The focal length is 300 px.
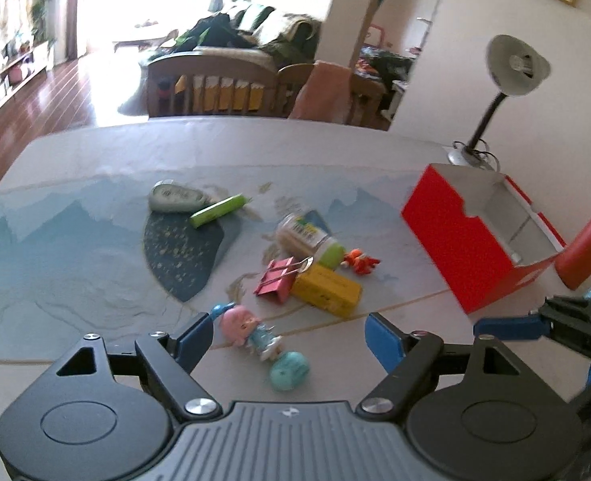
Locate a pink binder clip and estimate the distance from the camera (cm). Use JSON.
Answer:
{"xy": [277, 279], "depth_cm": 30.5}

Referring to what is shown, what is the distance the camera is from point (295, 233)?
1.101ft

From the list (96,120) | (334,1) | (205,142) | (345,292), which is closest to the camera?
(345,292)

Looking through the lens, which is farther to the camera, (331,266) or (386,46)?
(386,46)

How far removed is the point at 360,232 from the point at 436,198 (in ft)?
0.41

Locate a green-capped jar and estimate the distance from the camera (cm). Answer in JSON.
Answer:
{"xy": [309, 239], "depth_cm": 33.0}

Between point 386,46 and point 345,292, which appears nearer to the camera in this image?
point 345,292

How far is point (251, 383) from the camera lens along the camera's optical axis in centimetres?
24.6

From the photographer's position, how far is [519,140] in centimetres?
73.2

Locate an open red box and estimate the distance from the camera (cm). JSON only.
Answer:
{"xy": [465, 247], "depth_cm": 35.9}

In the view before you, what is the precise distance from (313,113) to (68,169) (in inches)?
34.85

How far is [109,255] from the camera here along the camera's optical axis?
0.30 meters

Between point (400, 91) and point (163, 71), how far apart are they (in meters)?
2.79

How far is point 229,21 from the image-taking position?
1.81 m

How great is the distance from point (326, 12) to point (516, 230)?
1887 millimetres

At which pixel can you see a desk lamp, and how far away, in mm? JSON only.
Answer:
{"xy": [506, 90], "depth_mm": 472}

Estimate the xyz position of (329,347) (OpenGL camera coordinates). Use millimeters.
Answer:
(34, -107, -289)

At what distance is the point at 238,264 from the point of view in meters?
0.34

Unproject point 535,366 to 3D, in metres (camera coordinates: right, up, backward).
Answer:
(0.375, -0.193, -0.325)

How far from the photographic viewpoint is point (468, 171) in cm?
45.8

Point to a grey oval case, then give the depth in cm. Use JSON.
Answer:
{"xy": [176, 197], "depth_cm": 36.2}

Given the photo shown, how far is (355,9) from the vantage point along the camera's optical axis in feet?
5.27

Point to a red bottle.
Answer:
(586,251)
